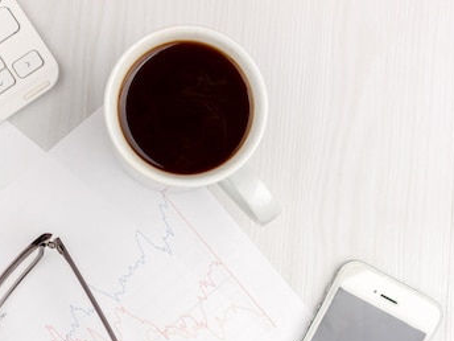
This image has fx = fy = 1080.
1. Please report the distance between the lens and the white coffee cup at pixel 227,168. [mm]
Around 513 mm
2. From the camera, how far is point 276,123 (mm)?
Around 579 mm
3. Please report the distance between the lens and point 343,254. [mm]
Around 581 mm
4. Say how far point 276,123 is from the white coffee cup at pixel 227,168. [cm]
Around 8.0 cm
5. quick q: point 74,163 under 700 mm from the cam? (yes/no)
Yes
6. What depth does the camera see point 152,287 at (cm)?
Around 57.9 cm
